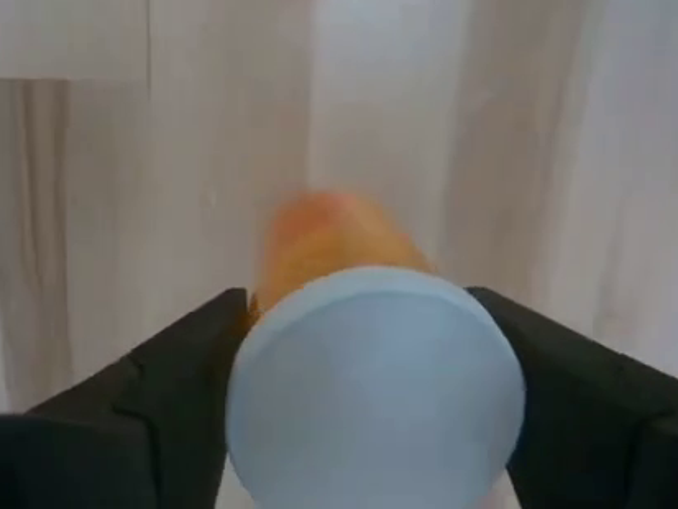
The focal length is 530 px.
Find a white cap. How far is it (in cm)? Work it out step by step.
Pixel: (375, 393)
Opposite edges: (229, 388), (522, 388)
Apparent size = 522 − 229 = 293 px
Real size ≈ 4.5 cm
Depth = focal length × real size / apparent size = 530 × 4.5 / 293 = 8.1 cm
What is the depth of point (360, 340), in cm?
8.4
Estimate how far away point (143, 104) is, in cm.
14.7
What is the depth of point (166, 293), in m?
0.164
